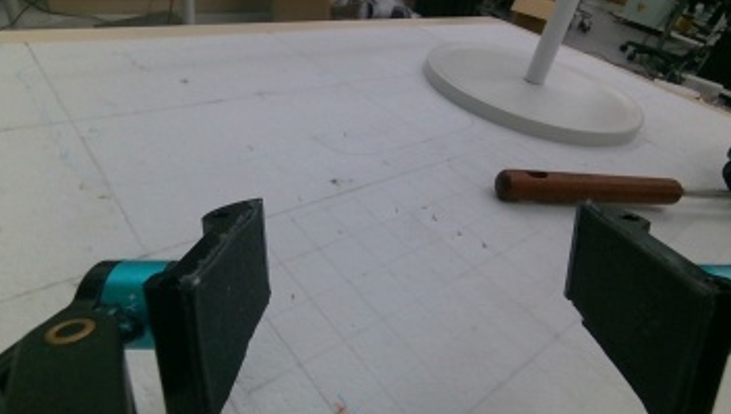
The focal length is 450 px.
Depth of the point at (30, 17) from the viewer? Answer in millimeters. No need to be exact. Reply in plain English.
It's roughly 2090 millimetres from the lens.

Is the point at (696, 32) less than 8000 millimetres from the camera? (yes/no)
Yes

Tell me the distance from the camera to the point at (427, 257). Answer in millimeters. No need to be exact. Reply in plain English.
218 millimetres or so.

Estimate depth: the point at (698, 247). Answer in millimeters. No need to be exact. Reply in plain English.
Estimated at 266 millimetres.

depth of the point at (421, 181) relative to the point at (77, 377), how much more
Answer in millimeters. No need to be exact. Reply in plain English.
That's about 220 millimetres.

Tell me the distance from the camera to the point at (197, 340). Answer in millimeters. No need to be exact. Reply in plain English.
I'd say 69 millimetres.

